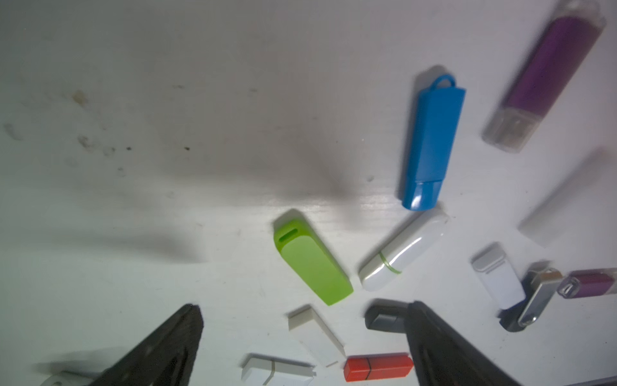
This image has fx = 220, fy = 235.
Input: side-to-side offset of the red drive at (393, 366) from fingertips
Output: Right by 2.8 in
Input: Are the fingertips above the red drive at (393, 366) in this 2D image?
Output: Yep
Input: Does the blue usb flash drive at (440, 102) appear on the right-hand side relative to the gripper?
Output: Yep
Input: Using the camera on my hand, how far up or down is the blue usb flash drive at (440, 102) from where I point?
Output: Up by 3.1 in
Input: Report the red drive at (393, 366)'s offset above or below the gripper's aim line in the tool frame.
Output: Down by 4.3 in
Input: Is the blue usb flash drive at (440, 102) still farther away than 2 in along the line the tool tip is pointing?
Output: Nope
